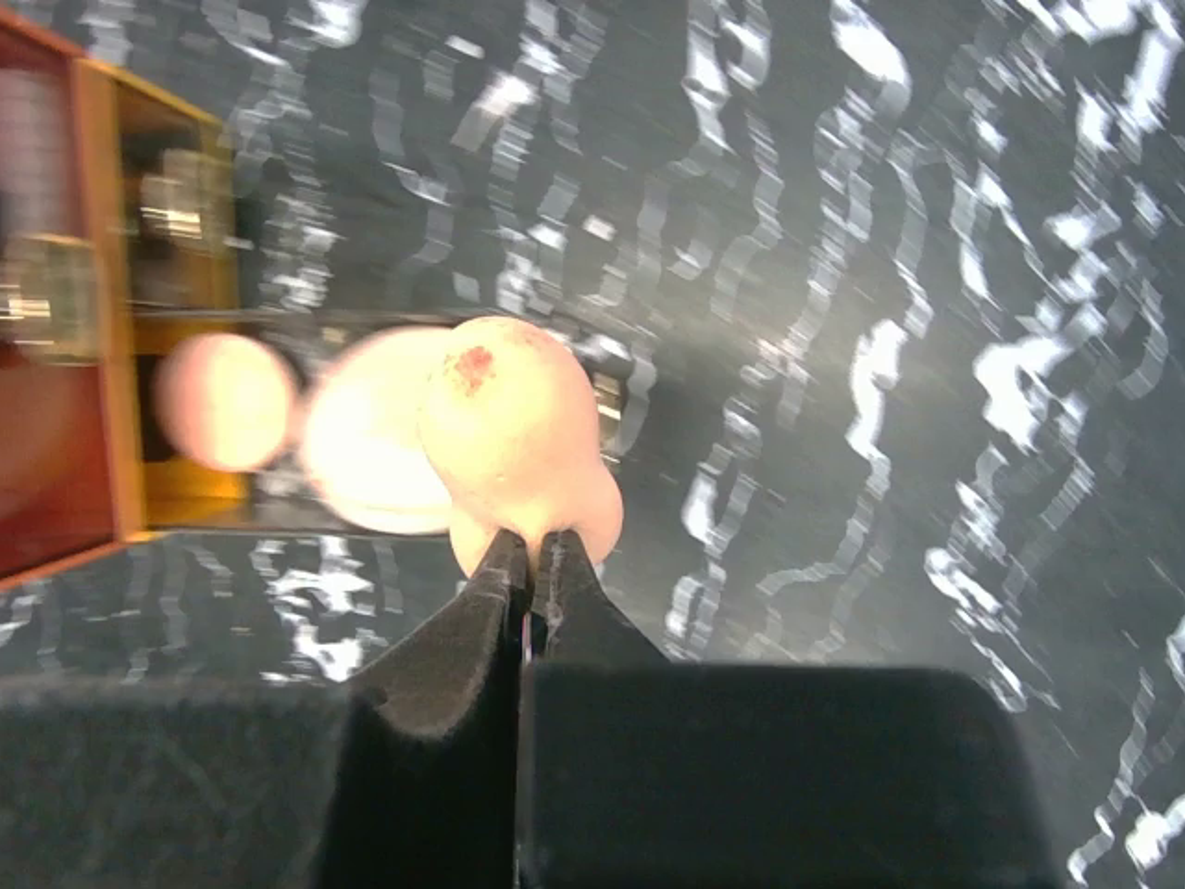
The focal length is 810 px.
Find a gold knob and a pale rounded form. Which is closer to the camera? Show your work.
Gold knob: at (39, 278), depth ≈ 22.4 cm
Pale rounded form: at (226, 380), depth ≈ 32.3 cm
Comparison: 22.4 < 32.3
Closer: gold knob
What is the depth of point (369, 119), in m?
0.329
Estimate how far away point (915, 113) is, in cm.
30.3
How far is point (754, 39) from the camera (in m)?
0.307
